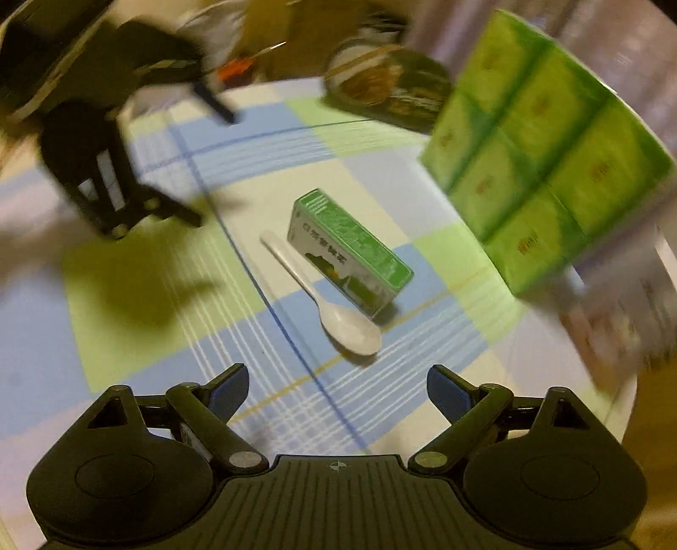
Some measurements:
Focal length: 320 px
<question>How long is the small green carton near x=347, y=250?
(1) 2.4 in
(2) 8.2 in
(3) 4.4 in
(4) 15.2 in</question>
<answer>(3)</answer>
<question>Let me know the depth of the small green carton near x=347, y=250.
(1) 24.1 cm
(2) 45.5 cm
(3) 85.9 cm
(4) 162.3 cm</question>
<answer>(1)</answer>
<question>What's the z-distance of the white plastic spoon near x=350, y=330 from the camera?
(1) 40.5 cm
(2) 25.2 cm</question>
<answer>(2)</answer>
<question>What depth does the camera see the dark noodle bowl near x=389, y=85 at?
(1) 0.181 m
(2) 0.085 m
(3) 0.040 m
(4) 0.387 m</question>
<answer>(4)</answer>
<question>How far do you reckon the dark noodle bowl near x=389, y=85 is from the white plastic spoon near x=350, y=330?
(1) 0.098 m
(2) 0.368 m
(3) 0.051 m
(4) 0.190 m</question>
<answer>(2)</answer>
